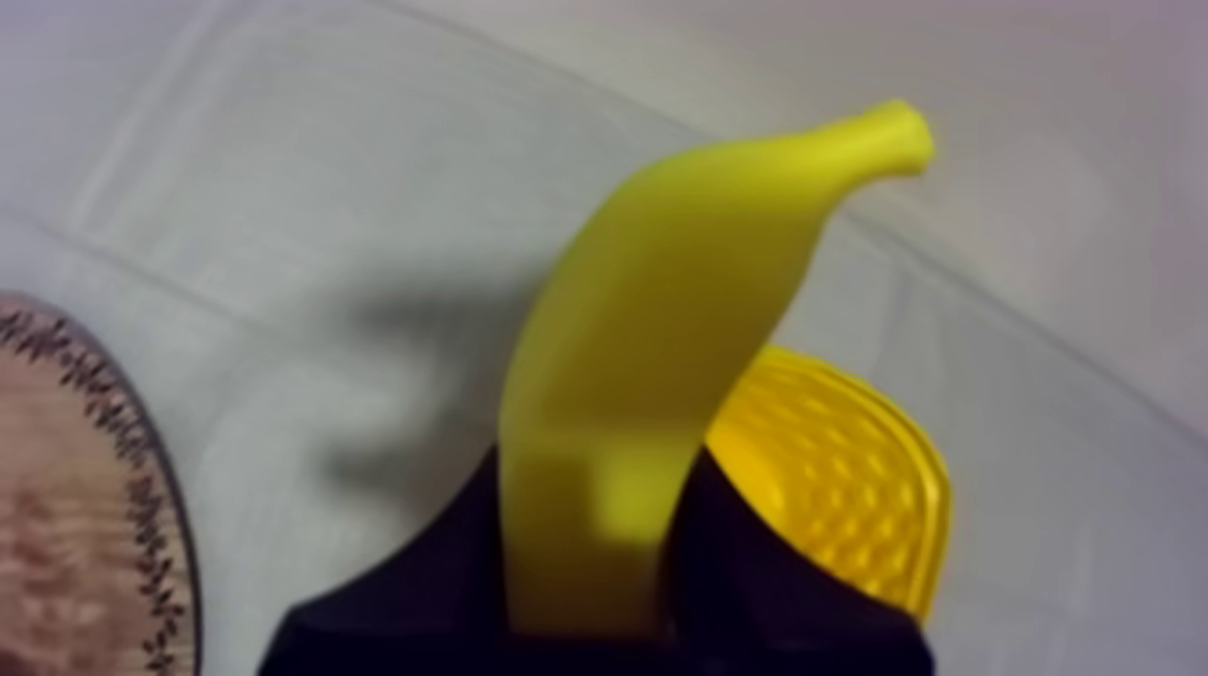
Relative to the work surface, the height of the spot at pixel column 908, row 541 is 84 mm.
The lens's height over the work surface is 339 mm.
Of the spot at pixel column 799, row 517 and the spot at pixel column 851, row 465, the spot at pixel column 799, row 517 is lower.
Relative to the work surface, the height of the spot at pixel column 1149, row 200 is 129 mm.
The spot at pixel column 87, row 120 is 0 mm above the work surface.
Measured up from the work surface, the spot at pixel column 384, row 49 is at 0 mm.
